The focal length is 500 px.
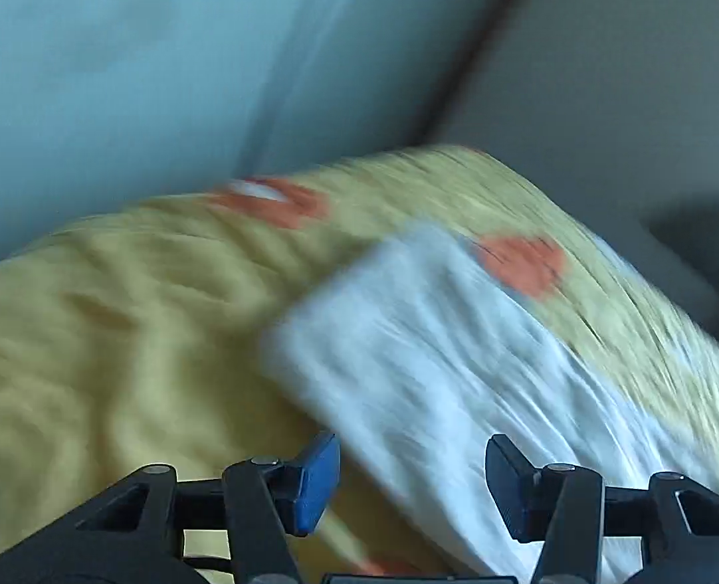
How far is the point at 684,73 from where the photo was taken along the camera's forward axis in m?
1.120

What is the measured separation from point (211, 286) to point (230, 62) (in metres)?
0.565

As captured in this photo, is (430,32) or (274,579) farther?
(430,32)

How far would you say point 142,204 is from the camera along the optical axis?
0.979ft

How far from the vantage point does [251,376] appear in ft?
0.733

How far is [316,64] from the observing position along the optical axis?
2.853 feet

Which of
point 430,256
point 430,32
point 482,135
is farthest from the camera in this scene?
point 482,135

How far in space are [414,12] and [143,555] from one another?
1166 mm

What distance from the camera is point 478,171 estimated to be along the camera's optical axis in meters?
0.639

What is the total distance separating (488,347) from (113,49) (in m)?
0.540

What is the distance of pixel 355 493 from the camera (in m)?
0.203

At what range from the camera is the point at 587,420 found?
299 millimetres

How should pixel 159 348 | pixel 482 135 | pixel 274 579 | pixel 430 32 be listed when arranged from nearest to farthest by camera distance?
1. pixel 274 579
2. pixel 159 348
3. pixel 430 32
4. pixel 482 135

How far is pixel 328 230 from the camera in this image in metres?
0.342

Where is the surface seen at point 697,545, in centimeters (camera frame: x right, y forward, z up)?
(5.2, 5.7, -3.9)

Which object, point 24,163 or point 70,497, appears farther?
point 24,163

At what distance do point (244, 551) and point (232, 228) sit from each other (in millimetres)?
244

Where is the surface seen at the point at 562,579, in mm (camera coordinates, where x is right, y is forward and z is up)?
(28, 57, -41)

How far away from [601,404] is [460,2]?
1174 mm

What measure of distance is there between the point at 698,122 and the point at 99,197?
148.2 cm

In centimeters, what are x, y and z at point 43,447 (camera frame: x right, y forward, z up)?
(-11.6, 14.7, -5.3)

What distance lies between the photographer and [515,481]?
4.21 inches

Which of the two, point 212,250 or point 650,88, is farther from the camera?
point 650,88
